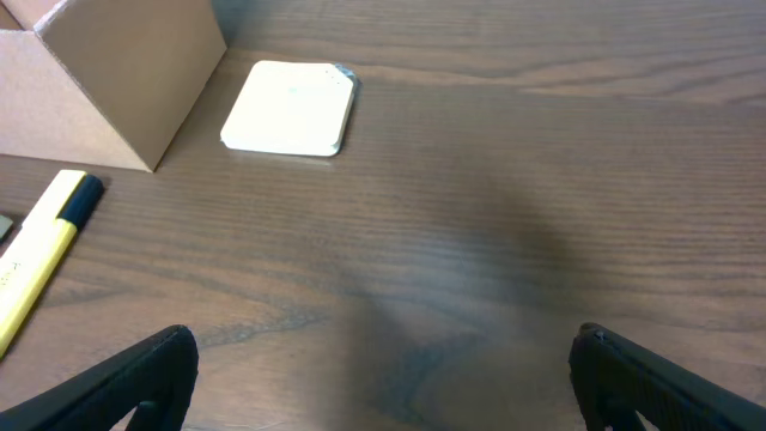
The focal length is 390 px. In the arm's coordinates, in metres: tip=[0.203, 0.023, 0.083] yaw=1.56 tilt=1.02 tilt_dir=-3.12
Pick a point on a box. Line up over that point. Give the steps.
Box: pixel (110, 60)
Spot straight below the gripper: (388, 409)
Error right in the image ~ -0.149 m
Error up in the image ~ 0.160 m
Image right, in the arm's axes = (cos(yaw), sin(yaw)) = (cos(1.56), sin(1.56)) = (0.011, 1.000)
Image up, in the arm's axes = (-sin(yaw), cos(yaw)) = (-1.000, 0.011)
Move = error right * image right + error up * image up = -0.149 * (0.011, 1.000) + 0.160 * (-1.000, 0.011) = (-0.162, -0.147) m
Goal = tip + move = (0.203, 0.023) + (-0.162, -0.147) = (0.041, -0.124) m
Length of the move = sqrt((-0.162)**2 + (-0.147)**2) = 0.219 m
Lined up before moving (within 0.02 m)? 0.219 >= 0.02, so no
